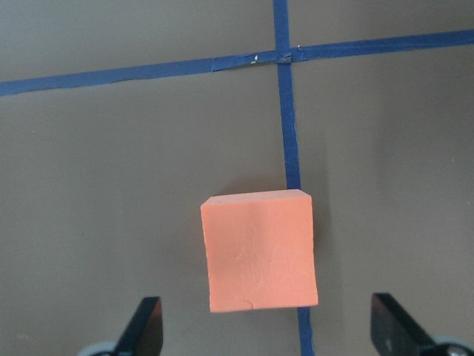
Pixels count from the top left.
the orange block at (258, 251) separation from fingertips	1.2 inches.
